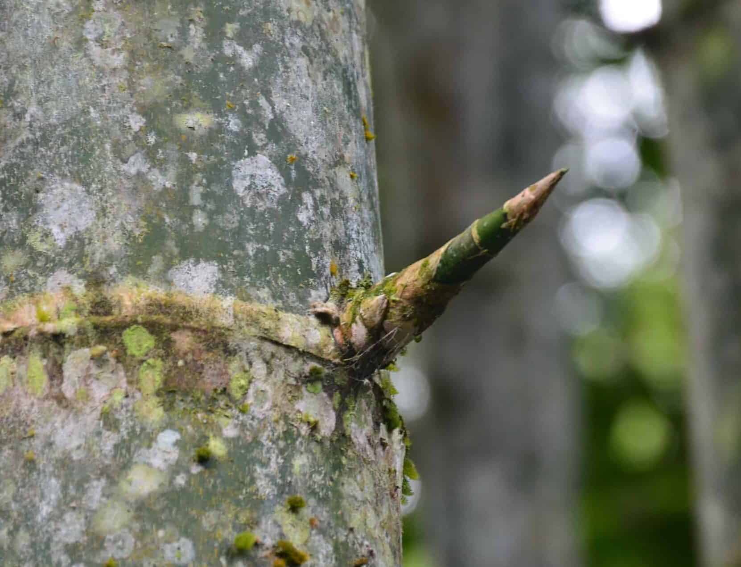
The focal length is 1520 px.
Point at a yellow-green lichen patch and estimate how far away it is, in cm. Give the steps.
Position in the image: (36, 376)
Edges: (34, 352), (38, 397)
Apparent size = sqrt((38 - 34)^2 + (397 - 352)^2) = 45 px
Physical size: about 1.2 cm
Distance = focal length * physical size / apparent size = 1520 * 1.2 / 45 = 40.5 cm
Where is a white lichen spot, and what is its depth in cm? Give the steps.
Position in the image: (66, 210)
Edges: (59, 246), (71, 182)
Apparent size = sqrt((71 - 59)^2 + (246 - 182)^2) = 65 px
Physical size: about 1.8 cm
Distance = focal length * physical size / apparent size = 1520 * 1.8 / 65 = 42.1 cm
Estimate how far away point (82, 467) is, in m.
0.385
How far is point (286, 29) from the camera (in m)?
0.449
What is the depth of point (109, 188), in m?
0.412
